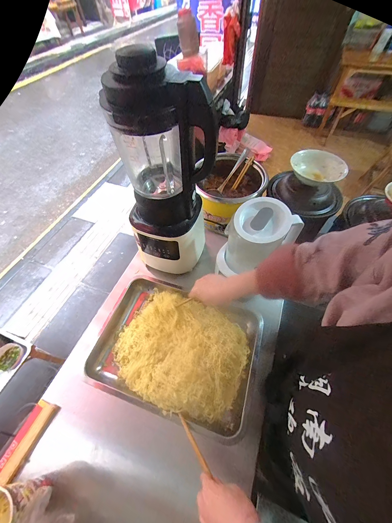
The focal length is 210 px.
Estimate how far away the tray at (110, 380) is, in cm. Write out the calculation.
Endpoints: (106, 323), (252, 386)
Physical size ≈ 39.5 cm
Size in pixels = √((252 - 106)² + (386 - 323)²) = 159 px
Depth = focal length × physical size / size in pixels = 210 × 39.5 / 159 = 52.2 cm
